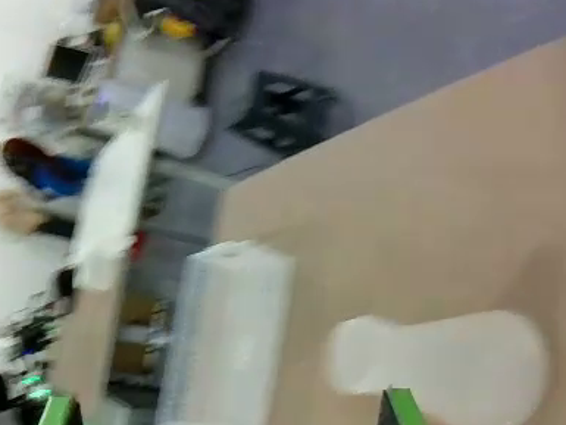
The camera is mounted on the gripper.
How much distance lies between pixel [479, 53] and pixel [263, 222], point to point, in centimeters? Digits only.
Answer: 131
How far apart are pixel [278, 40] and pixel [180, 221] in real space, point to point, in centimeters? Digits only.
Answer: 148
Tell me how far into the scene pixel [479, 53] sits, measured from the camera. In centimeters, please. Digits only.
Answer: 177
What's the difference between how far pixel [180, 221] is and how far pixel [278, 40] is from the camera, in centimeters? Digits only.
Answer: 55
When you look at this picture and think about how far things are from the camera, which would you say is nearer, pixel [263, 222] or pixel [160, 22]?
Answer: pixel [263, 222]
Who is nearer to the camera, pixel [283, 66] or pixel [385, 55]?
Answer: pixel [385, 55]
